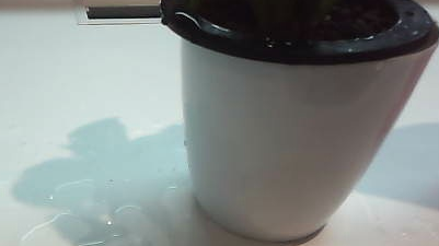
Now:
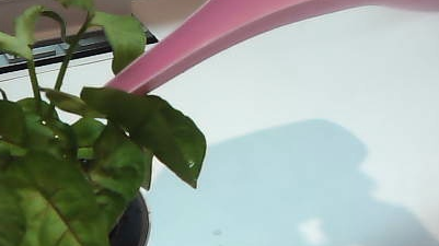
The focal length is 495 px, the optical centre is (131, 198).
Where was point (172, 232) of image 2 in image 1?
[398, 155]
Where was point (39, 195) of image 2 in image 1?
out of view
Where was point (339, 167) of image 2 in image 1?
out of view
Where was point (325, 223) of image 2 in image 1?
out of view
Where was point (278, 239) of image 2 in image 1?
out of view
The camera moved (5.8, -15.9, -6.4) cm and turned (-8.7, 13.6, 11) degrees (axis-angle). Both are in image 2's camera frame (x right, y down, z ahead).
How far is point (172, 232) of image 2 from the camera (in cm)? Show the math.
In image 1: (398, 155)
Lens distortion: small
With the camera's turn undone = (398, 155) rotated by (8.7, -13.6, -11) degrees = (249, 48)
Shift in y = 48 − 232 = -184 px
Pixels from centre = 48 − 198 = -150 px
Depth = (focal length × move down − pixels from centre × move ahead) ÷ shift = (495 × (-15.9) − (-150) × (-6.4)) ÷ (-184) = (-7870.5 − 960) ÷ (-184) = -8830.5 ÷ (-184) = 48.0 cm
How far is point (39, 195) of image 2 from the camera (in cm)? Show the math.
In image 1: out of view, so can't triangulate
Depth ≈ 21.7 cm
